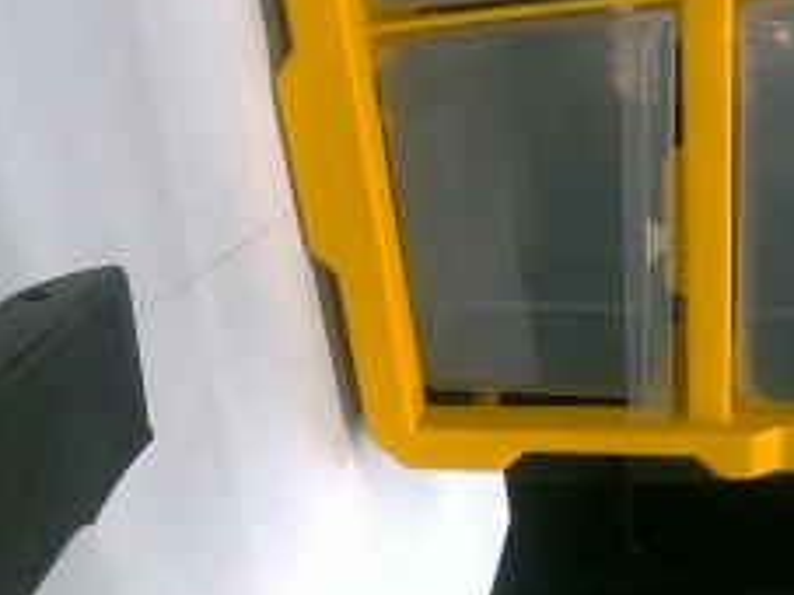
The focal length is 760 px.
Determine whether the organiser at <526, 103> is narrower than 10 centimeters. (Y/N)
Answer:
Y
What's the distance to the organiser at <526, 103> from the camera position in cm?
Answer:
Around 20.7 centimeters
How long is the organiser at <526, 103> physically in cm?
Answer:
Around 11.3 centimeters
